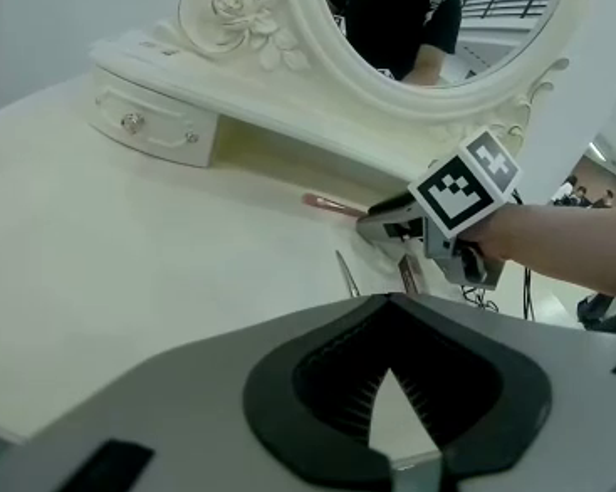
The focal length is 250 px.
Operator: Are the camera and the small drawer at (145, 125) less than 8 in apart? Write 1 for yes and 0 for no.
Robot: 0
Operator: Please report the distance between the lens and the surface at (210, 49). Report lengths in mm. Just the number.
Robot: 303
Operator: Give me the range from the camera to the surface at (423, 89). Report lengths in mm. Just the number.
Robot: 333
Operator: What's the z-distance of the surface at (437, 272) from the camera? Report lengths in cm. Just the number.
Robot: 33.3
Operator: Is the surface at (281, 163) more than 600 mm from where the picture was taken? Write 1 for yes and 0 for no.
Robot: 0
